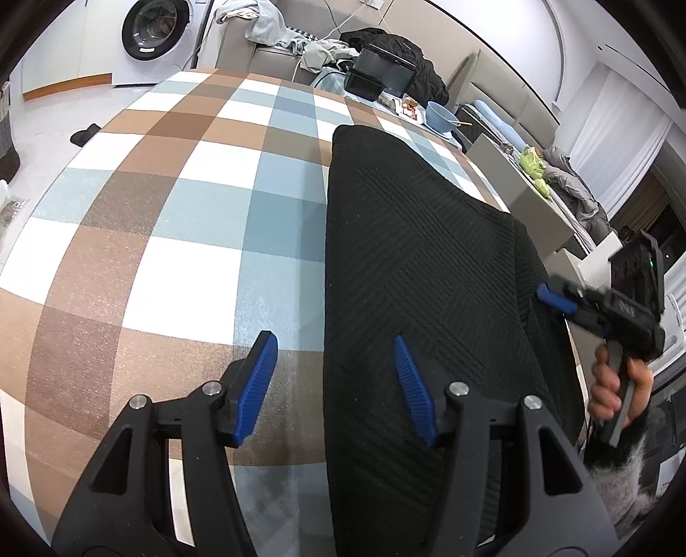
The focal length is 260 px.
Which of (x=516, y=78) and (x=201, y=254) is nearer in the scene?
(x=201, y=254)

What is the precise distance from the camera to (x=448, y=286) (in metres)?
0.19

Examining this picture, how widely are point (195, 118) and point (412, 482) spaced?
375 millimetres

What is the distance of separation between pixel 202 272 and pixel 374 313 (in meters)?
0.11

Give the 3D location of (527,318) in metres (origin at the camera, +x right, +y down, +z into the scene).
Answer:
(0.194, 0.051, 0.211)

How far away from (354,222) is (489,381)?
0.511ft

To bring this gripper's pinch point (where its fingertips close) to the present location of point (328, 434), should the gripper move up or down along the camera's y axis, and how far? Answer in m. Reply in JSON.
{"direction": "down", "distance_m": 0.047}

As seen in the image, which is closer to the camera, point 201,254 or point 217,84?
point 201,254

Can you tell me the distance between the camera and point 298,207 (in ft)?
0.69

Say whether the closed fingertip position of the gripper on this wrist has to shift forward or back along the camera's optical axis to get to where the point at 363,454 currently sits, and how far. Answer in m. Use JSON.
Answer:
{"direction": "back", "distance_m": 0.027}

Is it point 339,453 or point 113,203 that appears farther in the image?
point 113,203

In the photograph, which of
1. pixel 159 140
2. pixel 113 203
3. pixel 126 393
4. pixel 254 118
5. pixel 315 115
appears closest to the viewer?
pixel 126 393

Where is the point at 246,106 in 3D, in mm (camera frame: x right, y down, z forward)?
(-118, -216, 290)

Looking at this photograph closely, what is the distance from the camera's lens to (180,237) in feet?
0.50

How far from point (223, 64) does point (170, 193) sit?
1423 mm

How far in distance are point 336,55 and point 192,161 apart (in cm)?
133.6

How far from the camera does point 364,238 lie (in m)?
0.18

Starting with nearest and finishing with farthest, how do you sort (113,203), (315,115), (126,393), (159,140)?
(126,393)
(113,203)
(159,140)
(315,115)

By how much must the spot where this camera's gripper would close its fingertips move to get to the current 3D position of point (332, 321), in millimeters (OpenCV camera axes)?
(-1, -5, 13)

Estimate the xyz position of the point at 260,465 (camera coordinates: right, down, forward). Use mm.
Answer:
(-37, 97, 98)

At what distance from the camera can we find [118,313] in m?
0.11

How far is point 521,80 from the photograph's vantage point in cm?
182.8

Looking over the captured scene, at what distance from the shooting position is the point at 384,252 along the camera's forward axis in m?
0.18

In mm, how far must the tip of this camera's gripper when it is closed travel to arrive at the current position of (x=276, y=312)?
42

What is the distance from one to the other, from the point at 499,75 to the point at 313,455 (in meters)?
3.22

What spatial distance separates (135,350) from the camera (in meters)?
0.10

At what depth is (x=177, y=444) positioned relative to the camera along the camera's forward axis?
0.09 metres
